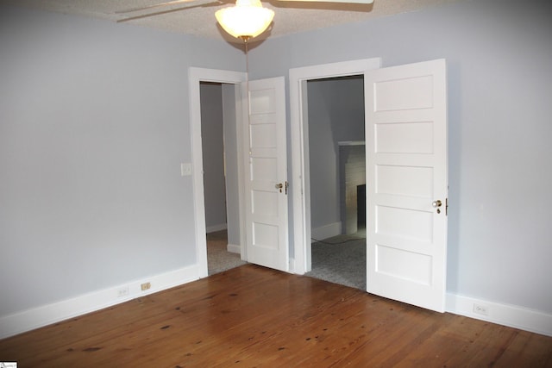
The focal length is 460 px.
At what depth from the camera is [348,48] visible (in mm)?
4246

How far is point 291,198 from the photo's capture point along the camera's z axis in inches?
191

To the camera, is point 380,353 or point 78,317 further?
point 78,317

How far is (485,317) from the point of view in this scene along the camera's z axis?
11.7ft

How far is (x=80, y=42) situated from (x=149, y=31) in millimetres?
679

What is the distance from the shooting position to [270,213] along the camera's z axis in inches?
196

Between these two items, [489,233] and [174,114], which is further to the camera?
[174,114]

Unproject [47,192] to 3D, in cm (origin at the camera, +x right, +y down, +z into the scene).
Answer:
(-179, 7, 362)

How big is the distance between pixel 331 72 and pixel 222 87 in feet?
5.14

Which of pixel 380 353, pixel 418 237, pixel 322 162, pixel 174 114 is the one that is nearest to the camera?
pixel 380 353

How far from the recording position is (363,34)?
4133mm

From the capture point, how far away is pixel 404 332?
3.40m

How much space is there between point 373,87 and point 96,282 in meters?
2.89

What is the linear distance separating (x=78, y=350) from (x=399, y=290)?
2545mm

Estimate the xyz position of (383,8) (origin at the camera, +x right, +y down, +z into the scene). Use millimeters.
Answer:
(856, -1402, 3686)

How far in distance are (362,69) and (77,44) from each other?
2418 mm

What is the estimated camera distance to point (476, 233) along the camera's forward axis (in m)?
3.58

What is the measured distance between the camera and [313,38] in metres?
4.49

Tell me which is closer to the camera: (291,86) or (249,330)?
(249,330)

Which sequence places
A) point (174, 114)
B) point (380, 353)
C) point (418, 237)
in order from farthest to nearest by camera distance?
point (174, 114), point (418, 237), point (380, 353)

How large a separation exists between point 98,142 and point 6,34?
3.37 feet

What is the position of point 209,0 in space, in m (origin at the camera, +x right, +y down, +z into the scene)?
(-0.47, -1.28, 3.22)

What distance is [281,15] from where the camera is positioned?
3.86 metres
